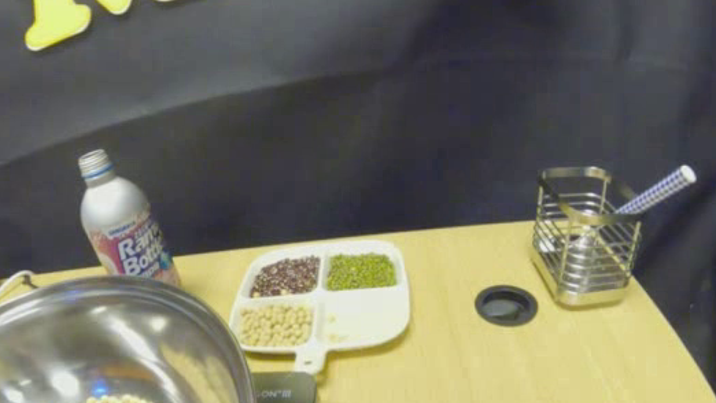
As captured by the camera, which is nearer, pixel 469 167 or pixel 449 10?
pixel 449 10

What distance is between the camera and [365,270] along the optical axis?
423mm

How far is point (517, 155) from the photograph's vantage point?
59.0 cm

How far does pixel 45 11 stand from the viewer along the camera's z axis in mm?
482

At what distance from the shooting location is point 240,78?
1.817 ft

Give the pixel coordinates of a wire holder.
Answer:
(585, 236)

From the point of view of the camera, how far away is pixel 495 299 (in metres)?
0.369

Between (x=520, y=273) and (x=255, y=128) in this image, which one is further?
(x=255, y=128)

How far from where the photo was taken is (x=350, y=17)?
52.1 centimetres

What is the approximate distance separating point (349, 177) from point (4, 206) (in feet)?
1.986

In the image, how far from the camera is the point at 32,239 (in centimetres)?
63.3

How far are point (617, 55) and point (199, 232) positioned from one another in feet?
2.280

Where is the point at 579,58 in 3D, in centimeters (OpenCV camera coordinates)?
(30.6, -23.9, 52.3)

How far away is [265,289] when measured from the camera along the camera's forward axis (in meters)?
0.415

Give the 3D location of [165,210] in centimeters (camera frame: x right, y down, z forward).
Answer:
(-29.0, 0.7, 62.6)

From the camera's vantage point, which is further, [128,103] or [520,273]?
[128,103]

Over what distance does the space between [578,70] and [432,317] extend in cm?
44.1

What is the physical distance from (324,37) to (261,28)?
8.2cm
